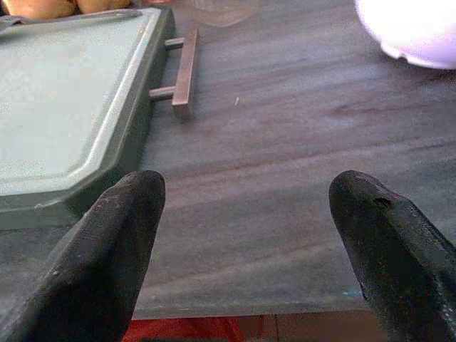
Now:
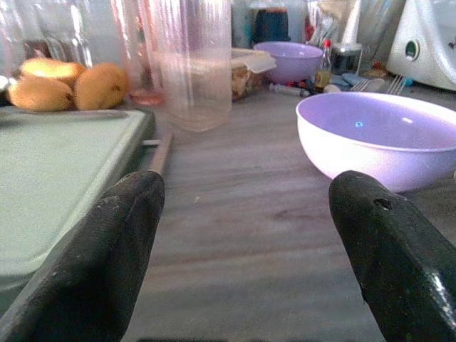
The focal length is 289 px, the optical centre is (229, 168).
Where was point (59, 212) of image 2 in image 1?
[87, 124]
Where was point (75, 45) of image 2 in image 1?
out of view
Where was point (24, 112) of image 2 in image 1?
[23, 21]
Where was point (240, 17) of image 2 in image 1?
out of view
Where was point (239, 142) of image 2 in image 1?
[276, 34]
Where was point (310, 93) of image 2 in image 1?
out of view
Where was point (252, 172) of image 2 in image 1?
[298, 66]
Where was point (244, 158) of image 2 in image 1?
[286, 50]
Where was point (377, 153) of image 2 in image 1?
out of view
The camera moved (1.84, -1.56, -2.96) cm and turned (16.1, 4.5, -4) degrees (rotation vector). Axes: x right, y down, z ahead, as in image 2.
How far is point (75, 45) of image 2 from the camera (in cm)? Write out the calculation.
Same point in image 1: out of view, so can't triangulate
Depth by eye ~ 54.4 cm
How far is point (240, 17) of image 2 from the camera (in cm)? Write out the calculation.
Same point in image 1: out of view, so can't triangulate
Depth by eye ~ 65.5 cm
